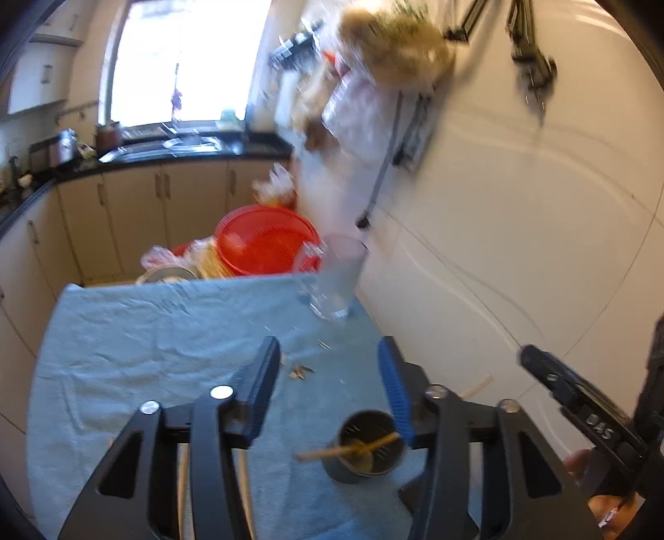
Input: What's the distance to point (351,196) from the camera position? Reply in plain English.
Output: Estimated at 771 mm.
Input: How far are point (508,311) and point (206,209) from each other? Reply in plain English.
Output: Approximately 1415 mm.
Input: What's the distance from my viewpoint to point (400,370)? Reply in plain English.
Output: About 92 mm from the camera.
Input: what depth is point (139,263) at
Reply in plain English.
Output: I'd say 1260 mm.
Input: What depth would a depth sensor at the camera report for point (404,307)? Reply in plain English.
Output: 598 mm.
